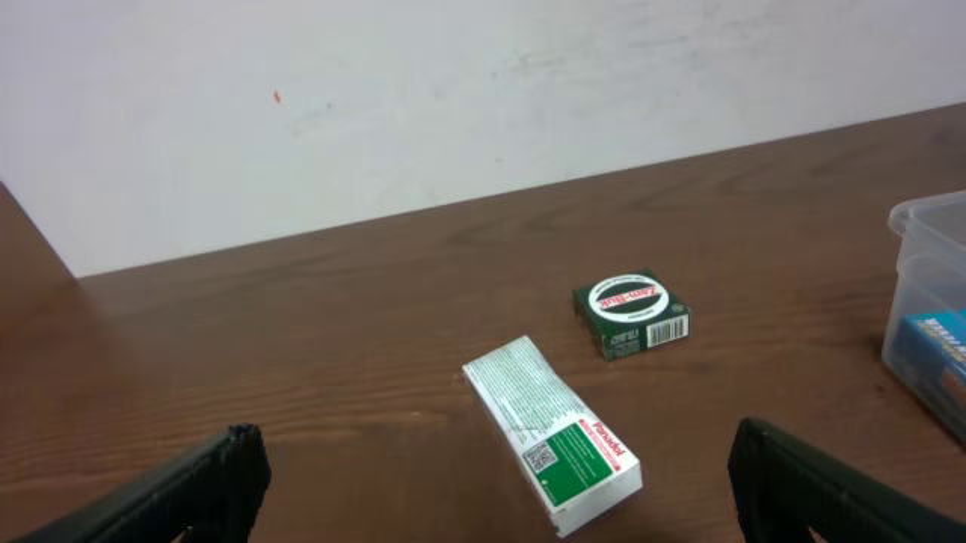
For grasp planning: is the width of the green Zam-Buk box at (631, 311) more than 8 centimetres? No
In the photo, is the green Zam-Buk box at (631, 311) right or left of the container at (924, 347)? Left
